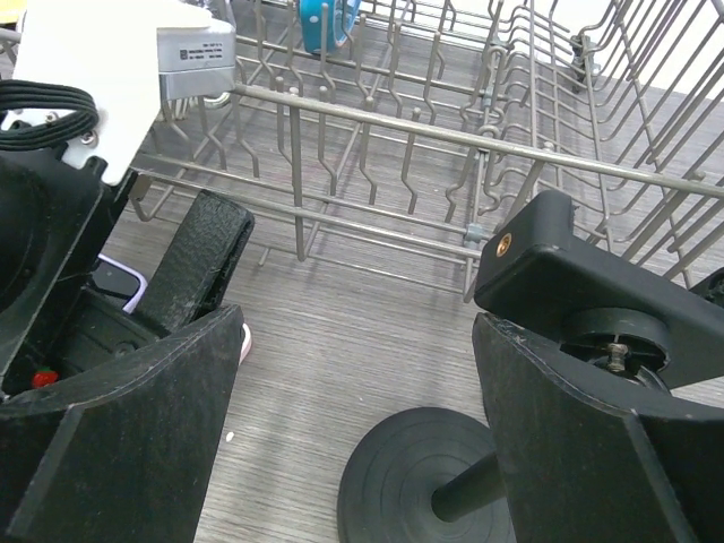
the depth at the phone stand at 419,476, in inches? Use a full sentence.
Looking through the camera, the phone stand at 419,476 is about 10.0 inches away.
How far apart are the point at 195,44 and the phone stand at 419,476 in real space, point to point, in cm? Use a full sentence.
The actual distance between the point at 195,44 and the phone stand at 419,476 is close to 24.0 centimeters.
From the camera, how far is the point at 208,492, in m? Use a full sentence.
The distance between the lens and the point at 208,492 is 0.242 meters.
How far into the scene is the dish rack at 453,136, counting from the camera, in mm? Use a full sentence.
In this image, the depth of the dish rack at 453,136 is roughly 180 millimeters.
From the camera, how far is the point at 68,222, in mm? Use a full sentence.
From the viewpoint of this photo, the point at 68,222 is 137 millimeters away.
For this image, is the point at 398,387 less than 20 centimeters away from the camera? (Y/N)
N.
